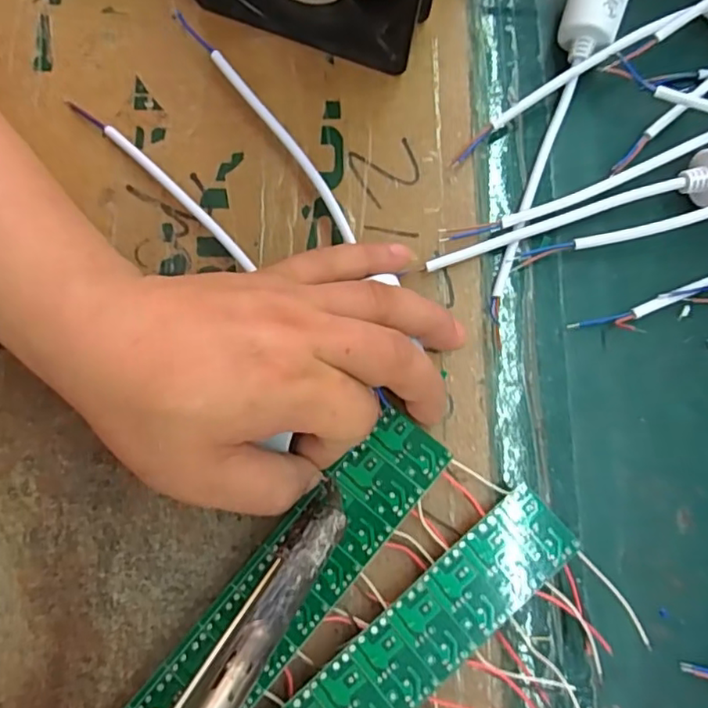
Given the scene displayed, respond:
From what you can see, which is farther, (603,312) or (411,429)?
(603,312)

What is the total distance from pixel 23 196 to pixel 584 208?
0.249 metres

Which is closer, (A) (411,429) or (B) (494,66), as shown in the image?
(A) (411,429)

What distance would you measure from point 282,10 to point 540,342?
0.214 meters

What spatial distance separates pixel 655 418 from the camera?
28.7 cm

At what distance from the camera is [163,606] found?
0.258 metres

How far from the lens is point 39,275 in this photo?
0.684 feet

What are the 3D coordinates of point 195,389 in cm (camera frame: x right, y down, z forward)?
(-5.3, 1.2, 19.8)

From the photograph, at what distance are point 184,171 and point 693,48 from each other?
28.1 centimetres

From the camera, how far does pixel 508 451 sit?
280 mm

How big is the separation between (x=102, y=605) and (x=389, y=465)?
139mm

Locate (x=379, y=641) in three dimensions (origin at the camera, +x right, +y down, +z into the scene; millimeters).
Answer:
(10, 117, 246)

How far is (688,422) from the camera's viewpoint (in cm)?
28.7

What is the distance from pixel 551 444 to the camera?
283 mm

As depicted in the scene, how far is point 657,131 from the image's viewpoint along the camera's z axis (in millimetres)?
311

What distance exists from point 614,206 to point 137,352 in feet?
0.769

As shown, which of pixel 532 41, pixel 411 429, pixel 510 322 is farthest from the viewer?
pixel 532 41

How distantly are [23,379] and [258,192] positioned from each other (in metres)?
0.145

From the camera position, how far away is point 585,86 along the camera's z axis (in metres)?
0.311

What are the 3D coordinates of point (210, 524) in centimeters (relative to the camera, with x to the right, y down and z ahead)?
(-6.5, 7.6, 26.7)

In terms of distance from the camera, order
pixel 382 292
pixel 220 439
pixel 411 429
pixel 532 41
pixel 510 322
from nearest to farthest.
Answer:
1. pixel 220 439
2. pixel 382 292
3. pixel 411 429
4. pixel 510 322
5. pixel 532 41

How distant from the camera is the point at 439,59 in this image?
0.315 meters

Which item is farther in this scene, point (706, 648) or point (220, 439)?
point (706, 648)
